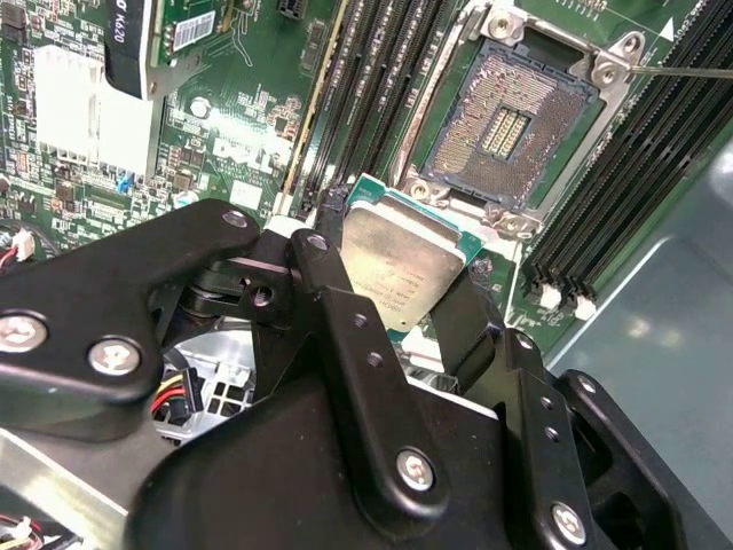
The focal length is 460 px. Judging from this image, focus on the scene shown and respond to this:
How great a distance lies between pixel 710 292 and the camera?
0.180 meters

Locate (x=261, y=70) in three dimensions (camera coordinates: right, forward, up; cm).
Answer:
(-4.0, 17.7, 7.9)

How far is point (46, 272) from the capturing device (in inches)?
2.75

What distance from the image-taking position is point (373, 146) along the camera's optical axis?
190mm

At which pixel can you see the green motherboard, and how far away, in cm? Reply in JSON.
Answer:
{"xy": [230, 160], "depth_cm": 19.9}

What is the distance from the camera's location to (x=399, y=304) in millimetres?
156

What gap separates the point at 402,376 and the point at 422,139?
13.3cm

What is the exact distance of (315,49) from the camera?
0.568 feet

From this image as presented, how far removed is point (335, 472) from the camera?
0.214 ft

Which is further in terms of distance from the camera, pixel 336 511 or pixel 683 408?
pixel 683 408

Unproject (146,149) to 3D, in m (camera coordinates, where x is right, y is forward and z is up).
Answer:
(-0.091, 0.188, 0.051)

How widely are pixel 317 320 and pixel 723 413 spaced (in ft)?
0.529

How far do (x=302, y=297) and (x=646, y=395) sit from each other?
0.171 m

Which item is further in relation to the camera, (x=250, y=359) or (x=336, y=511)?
(x=250, y=359)

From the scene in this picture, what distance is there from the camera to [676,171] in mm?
197

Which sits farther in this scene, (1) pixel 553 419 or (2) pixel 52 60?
(2) pixel 52 60

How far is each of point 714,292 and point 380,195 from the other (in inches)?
5.57

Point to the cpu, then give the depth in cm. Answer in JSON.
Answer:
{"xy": [395, 251], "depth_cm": 14.8}

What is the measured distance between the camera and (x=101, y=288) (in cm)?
7.2
